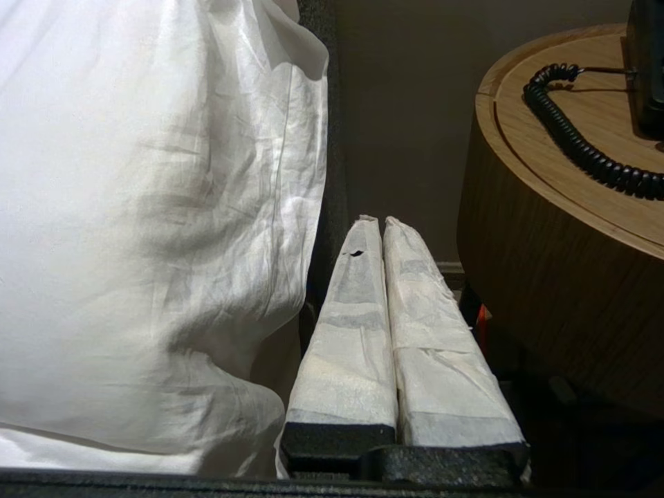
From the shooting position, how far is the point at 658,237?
277mm

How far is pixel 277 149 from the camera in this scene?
344 millimetres

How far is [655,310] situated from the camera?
27.8 cm

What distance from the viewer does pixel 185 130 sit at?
0.890 feet

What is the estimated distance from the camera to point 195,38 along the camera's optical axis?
0.997 ft

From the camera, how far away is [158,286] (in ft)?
0.744

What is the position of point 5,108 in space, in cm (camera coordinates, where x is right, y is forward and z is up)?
(-18.4, 25.8, 7.9)

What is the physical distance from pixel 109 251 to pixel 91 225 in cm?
1.7

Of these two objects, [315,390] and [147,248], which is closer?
[315,390]

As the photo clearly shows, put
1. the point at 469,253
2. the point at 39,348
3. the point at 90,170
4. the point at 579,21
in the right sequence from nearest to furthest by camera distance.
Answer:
1. the point at 39,348
2. the point at 90,170
3. the point at 469,253
4. the point at 579,21

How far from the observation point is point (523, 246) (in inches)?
13.28

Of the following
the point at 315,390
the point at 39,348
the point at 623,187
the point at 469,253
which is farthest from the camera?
the point at 469,253

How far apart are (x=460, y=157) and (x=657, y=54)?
0.418m

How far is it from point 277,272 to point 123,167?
0.111 meters

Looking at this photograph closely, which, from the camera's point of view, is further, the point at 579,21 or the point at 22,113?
the point at 579,21

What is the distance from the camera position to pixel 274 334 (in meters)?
0.336

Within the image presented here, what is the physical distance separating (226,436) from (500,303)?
260 mm

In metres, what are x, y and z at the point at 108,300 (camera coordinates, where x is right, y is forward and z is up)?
(-0.105, 0.213, -0.024)

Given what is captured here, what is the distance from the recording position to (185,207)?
0.841ft

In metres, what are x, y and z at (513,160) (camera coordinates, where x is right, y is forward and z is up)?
(0.136, 0.335, 0.066)

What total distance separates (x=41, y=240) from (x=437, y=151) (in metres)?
0.659

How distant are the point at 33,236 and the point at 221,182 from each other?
0.358 feet
